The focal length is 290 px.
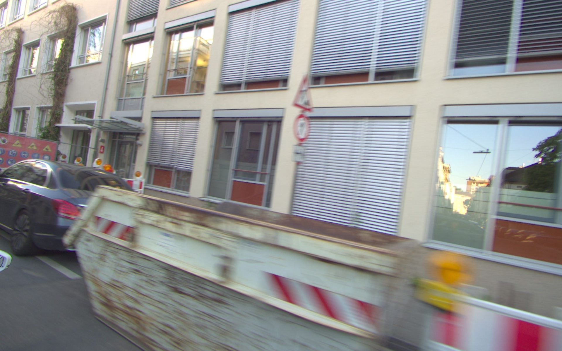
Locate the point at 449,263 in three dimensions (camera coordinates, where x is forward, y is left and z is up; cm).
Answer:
(537, -310, -144)

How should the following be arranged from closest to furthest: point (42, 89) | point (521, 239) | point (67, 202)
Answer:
point (67, 202) < point (521, 239) < point (42, 89)

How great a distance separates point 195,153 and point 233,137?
1.47 metres

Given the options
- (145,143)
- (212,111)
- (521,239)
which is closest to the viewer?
(521,239)

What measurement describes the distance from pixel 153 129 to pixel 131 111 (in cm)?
183

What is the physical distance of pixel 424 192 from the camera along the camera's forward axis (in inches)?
225

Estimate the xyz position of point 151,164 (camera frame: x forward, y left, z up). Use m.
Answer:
(10.38, 4.70, 0.66)

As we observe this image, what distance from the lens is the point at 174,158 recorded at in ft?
32.1

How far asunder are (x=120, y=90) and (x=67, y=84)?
180 inches

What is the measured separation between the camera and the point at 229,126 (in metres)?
9.83

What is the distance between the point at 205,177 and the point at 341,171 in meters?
4.37

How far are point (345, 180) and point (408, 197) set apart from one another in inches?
54.7

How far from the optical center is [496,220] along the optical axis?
5220mm

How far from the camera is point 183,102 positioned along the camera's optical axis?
9.64 metres

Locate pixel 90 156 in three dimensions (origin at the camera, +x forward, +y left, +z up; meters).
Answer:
(12.58, 8.36, 1.11)

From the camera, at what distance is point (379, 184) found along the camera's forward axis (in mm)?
6201

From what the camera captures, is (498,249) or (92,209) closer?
(92,209)

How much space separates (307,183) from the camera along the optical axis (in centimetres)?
710

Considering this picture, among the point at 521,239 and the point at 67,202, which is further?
the point at 521,239

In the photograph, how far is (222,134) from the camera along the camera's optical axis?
9666mm

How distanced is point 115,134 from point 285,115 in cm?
850

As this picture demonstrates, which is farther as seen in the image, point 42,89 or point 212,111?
point 42,89

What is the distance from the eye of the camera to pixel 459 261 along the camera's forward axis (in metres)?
5.29
